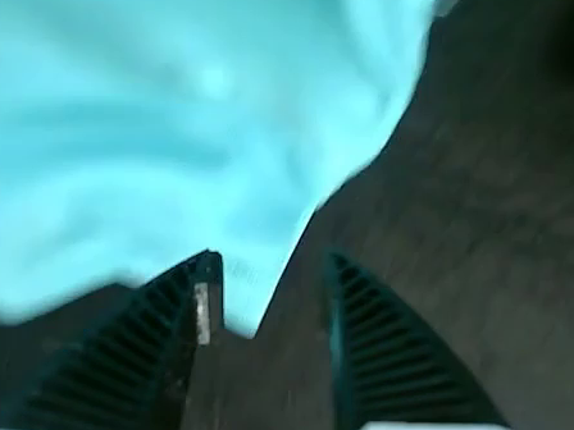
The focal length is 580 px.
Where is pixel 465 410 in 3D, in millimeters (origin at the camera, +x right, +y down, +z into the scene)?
(26, 28, 87)

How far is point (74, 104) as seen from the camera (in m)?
0.165

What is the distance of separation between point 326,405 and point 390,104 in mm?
120

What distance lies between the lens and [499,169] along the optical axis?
0.176 metres

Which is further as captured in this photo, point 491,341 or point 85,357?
point 491,341

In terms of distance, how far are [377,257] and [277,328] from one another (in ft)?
0.145

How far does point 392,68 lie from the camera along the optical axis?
6.30 inches

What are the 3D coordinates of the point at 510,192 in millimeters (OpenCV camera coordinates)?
(68, -7, 180)

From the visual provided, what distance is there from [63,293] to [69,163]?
0.050m

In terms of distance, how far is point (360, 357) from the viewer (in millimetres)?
97

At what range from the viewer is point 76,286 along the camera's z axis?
195 millimetres

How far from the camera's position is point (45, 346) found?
208mm

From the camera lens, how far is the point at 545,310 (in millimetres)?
202

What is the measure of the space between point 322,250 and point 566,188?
0.076 metres

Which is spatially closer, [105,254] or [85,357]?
[85,357]

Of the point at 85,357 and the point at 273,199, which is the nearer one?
the point at 85,357

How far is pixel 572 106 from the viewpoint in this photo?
0.548 feet

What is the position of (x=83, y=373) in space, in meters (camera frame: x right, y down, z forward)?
(-0.032, 0.025, 0.091)

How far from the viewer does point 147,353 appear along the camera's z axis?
0.318 ft

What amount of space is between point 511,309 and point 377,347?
0.389 feet

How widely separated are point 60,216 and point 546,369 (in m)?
0.177
